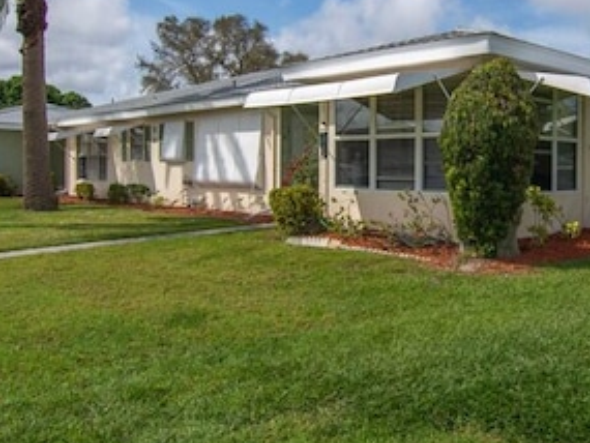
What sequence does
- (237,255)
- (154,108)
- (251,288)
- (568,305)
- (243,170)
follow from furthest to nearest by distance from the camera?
1. (154,108)
2. (243,170)
3. (237,255)
4. (251,288)
5. (568,305)

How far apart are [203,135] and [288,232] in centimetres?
807

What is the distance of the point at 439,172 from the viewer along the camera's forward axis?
37.6 feet

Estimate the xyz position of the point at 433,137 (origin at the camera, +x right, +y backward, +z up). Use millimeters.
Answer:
(2438, -11513, 1474)

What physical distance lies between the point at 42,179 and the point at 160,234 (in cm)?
771

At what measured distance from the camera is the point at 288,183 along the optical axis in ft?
54.7

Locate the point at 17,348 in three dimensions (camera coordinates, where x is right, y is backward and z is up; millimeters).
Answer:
(-2375, -6756, -1103)

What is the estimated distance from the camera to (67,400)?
5356mm

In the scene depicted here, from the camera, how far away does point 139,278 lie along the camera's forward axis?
32.3 ft

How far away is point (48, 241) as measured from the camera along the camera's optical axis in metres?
13.7

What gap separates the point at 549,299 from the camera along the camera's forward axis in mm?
7600

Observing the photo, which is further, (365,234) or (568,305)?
(365,234)

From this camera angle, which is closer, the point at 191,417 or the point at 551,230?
the point at 191,417

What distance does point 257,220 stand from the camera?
54.8 feet

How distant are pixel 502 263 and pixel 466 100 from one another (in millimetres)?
2456

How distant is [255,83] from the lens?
21513 mm

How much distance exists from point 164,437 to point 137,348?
210 cm

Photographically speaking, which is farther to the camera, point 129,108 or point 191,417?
point 129,108

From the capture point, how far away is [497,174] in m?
9.25

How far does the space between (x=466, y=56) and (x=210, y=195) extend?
1083 centimetres

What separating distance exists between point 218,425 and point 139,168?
19.8 m

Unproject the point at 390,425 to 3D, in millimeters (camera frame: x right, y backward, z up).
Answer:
(648, -4512, -1343)

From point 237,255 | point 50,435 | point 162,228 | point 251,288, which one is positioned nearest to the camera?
point 50,435
